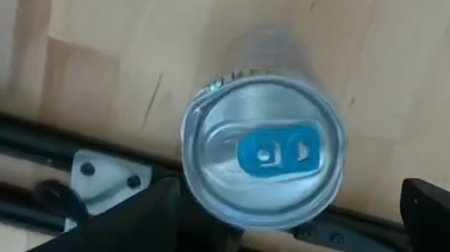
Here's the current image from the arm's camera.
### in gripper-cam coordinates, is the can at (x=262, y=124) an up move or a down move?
Up.

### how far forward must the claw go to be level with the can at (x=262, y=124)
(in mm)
~13 mm.

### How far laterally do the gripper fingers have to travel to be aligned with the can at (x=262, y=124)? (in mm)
Left 7 mm.

